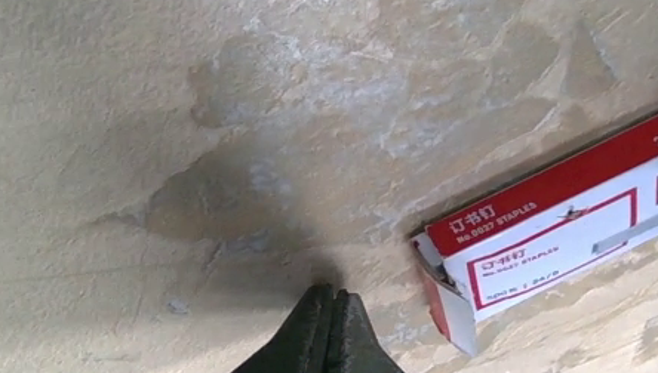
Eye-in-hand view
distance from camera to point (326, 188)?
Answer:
Roughly 12.4 centimeters from the viewpoint.
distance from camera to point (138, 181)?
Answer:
Roughly 10.7 centimeters from the viewpoint.
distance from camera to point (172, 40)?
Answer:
Roughly 9.0 centimeters from the viewpoint.
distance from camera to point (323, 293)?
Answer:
Roughly 13.6 centimeters from the viewpoint.
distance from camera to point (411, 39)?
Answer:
Roughly 10.4 centimeters from the viewpoint.
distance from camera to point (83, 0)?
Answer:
Roughly 8.2 centimeters from the viewpoint.
